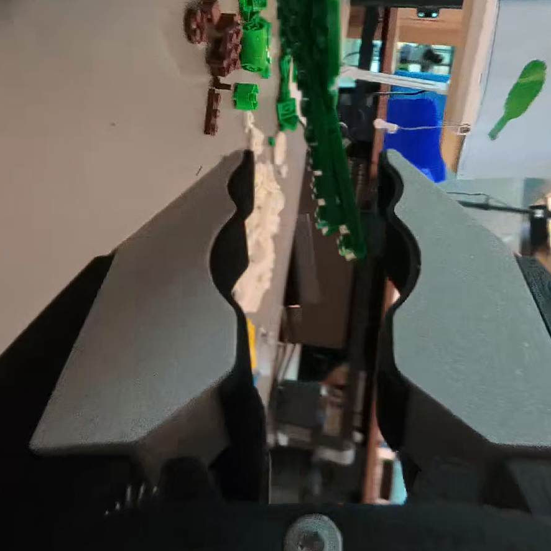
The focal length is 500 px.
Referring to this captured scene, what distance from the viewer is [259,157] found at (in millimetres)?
361

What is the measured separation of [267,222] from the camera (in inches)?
14.84

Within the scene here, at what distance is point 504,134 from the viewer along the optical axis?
498 mm

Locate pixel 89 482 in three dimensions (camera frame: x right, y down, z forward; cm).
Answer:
(-2.1, 2.3, 6.6)

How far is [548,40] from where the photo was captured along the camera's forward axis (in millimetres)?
426

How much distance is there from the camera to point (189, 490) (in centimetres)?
6.3

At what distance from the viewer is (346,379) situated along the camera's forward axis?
1805 mm

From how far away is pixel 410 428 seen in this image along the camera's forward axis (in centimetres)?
7.5

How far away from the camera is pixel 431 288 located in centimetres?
8.6

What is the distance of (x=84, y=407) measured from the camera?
7.4 cm
